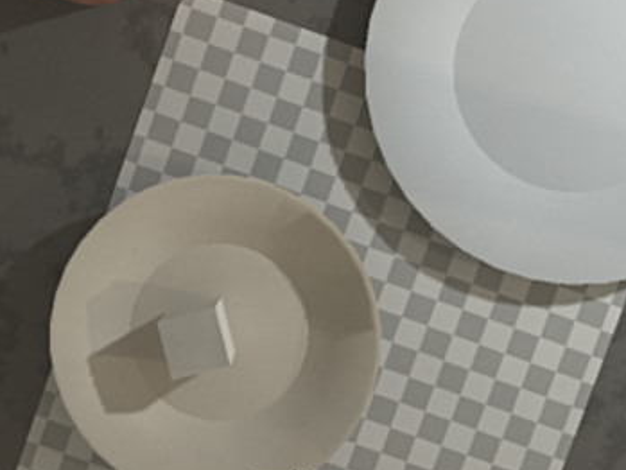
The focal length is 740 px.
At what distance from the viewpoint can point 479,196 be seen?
403mm

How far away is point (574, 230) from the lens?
1.331ft

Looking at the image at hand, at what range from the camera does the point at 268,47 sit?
405 millimetres

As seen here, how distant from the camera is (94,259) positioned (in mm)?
392

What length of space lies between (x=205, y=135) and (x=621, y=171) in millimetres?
229

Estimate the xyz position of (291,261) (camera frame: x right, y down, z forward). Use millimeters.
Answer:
(-12, 14, 406)

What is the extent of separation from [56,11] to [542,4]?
0.874 feet

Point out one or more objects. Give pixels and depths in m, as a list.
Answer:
- block (196, 339): 0.381 m
- plate (271, 318): 0.412 m

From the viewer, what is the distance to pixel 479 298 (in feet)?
1.371

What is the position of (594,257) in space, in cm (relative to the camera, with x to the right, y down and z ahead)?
(15.1, 1.2, 40.5)

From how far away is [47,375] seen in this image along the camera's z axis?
1.364 ft

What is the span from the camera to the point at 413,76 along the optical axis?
1.303 feet

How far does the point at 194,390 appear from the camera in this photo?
1.357 feet
